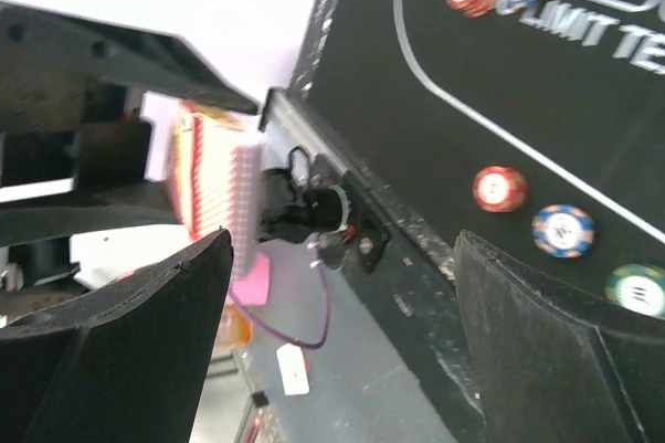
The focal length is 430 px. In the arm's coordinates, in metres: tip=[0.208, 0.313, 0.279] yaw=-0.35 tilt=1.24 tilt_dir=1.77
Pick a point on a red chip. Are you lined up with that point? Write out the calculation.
Red chip: pixel (500, 189)
Going straight down, the gripper lands at: (661, 227)
Error right in the picture ≈ -0.112 m
Error up in the picture ≈ 0.029 m
Picture right, in the arm's axes = (cos(yaw), sin(yaw)) = (cos(-0.35), sin(-0.35)) = (0.939, -0.343)
Picture up, in the arm's axes = (-sin(yaw), cos(yaw)) = (0.343, 0.939)
Move = error right * picture right + error up * picture up = -0.112 * (0.939, -0.343) + 0.029 * (0.343, 0.939) = (-0.095, 0.066) m
New position = tip + move = (0.208, 0.313) + (-0.095, 0.066) = (0.113, 0.379) m
Distance to move = sqrt((-0.095)^2 + 0.066^2) = 0.116 m
Lined up (within 0.02 m)? 0.116 >= 0.02, so no
